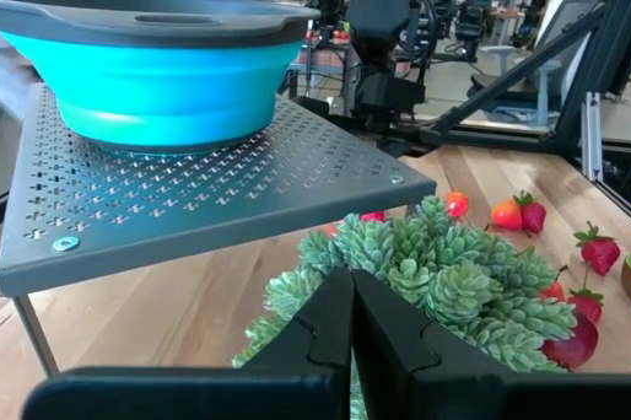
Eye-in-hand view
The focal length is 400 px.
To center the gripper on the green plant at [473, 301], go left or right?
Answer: right
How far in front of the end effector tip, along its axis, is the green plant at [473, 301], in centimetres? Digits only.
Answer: 2.8
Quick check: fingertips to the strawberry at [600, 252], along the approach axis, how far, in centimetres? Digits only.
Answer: 27.9
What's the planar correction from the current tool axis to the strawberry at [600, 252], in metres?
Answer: right by 0.288, down by 0.111
